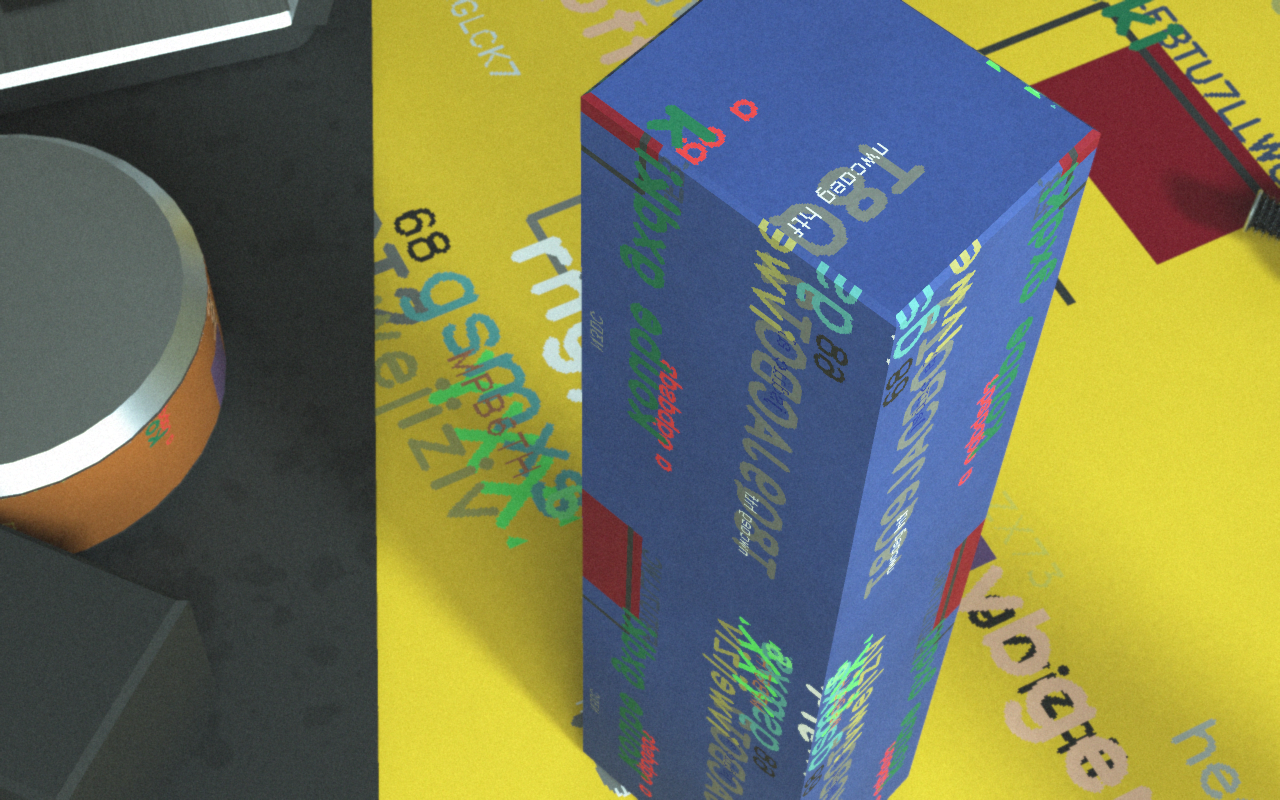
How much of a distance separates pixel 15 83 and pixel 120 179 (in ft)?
0.20

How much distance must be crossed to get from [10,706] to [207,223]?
13.9 cm

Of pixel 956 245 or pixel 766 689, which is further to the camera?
pixel 766 689

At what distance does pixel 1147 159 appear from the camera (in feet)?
1.64

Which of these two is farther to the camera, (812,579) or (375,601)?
(375,601)

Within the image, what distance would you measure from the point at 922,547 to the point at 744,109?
0.272ft

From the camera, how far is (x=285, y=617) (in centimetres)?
43.3

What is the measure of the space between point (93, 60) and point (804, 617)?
251 millimetres

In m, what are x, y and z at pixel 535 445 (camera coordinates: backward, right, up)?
(-0.457, -0.021, -0.009)

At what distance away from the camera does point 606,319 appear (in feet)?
0.97

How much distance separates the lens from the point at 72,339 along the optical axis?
42.4 centimetres

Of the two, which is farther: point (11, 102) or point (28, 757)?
point (11, 102)

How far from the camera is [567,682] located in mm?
429

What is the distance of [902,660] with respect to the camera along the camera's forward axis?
353 millimetres

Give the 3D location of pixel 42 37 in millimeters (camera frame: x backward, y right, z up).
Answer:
(-494, -130, 79)

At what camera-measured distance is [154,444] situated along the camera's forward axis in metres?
0.43

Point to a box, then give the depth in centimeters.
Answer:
(799, 382), 27.0 centimeters

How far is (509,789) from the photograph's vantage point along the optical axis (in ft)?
1.37
